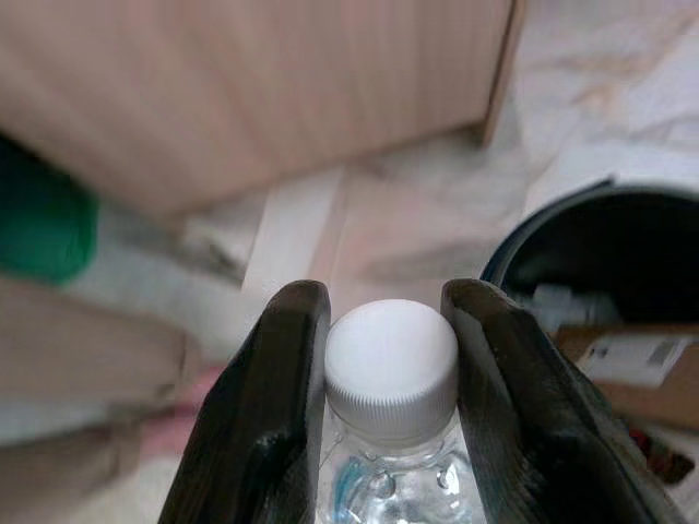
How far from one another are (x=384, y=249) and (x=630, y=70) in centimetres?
52.7

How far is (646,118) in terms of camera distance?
72.0cm

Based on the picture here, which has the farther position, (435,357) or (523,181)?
(523,181)

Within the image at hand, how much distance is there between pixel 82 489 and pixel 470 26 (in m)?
0.677

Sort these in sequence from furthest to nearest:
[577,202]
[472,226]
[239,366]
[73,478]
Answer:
[472,226] → [73,478] → [577,202] → [239,366]

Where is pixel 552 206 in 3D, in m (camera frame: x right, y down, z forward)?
(0.180, -0.050, 0.402)

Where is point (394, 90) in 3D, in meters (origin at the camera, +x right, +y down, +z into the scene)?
(0.053, -0.220, 0.567)

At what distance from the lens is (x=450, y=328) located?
0.092m

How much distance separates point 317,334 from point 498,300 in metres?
0.034

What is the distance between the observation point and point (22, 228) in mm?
806

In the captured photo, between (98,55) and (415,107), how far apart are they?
0.389 m

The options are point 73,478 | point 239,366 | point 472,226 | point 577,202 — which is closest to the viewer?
point 239,366

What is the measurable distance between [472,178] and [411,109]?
0.190 meters

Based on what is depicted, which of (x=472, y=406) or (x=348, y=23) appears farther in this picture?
(x=348, y=23)

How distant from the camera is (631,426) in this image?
1.227 ft

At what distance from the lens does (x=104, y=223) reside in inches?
33.87

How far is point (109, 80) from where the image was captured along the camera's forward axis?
0.442 m

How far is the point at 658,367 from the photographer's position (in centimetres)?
40.4

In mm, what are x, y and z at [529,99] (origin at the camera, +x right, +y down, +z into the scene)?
(310, -285, 778)

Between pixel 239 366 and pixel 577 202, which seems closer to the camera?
pixel 239 366

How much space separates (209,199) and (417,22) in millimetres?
449

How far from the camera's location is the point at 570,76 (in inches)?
30.64

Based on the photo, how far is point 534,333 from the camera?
71 millimetres
